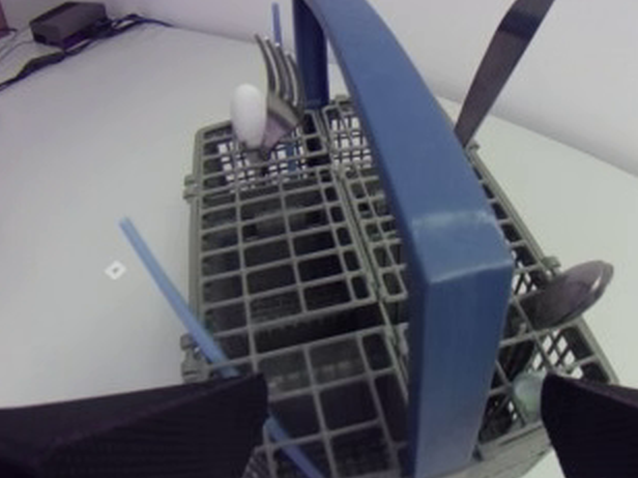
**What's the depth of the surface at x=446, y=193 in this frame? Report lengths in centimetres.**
~8.0 centimetres

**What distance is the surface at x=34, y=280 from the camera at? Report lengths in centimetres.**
~37.5 centimetres

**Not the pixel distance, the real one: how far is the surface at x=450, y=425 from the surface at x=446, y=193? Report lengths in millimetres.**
~60 millimetres

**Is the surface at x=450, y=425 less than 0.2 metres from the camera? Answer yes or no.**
yes

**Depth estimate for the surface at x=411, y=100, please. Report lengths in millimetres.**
~99 millimetres

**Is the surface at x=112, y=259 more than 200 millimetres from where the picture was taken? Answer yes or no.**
yes

